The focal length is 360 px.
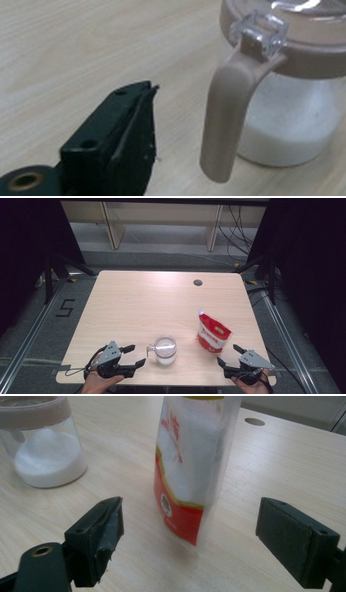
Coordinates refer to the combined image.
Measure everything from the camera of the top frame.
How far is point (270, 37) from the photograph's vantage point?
13.3 cm

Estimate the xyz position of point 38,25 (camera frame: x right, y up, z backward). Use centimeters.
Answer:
(-10.4, 5.8, -30.2)

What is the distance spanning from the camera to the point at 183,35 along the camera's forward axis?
0.294 meters

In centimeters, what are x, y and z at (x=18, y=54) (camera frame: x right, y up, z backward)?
(-10.9, 3.1, -27.8)

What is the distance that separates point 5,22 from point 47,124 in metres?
0.116

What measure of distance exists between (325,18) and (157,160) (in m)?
0.124

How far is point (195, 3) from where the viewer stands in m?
0.323

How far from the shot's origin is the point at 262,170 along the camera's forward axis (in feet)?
0.682

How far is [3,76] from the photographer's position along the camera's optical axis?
0.866 ft

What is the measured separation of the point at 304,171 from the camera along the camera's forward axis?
205mm

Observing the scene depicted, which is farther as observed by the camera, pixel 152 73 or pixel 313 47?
pixel 152 73

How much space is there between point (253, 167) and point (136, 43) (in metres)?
0.136

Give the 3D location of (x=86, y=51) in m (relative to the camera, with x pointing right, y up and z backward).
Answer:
(-0.063, 0.035, -0.280)

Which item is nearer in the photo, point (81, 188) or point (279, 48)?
point (81, 188)

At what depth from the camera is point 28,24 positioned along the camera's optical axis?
30.3 centimetres

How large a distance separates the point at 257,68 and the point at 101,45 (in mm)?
173

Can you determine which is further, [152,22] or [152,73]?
[152,22]

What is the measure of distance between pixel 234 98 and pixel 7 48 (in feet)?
0.678

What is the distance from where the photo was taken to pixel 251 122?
0.187 metres

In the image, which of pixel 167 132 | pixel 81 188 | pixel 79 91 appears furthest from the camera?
pixel 79 91

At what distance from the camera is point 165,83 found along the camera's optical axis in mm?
256

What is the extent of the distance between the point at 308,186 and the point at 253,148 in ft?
0.130

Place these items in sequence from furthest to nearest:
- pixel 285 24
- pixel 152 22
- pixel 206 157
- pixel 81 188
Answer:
pixel 152 22 → pixel 206 157 → pixel 285 24 → pixel 81 188
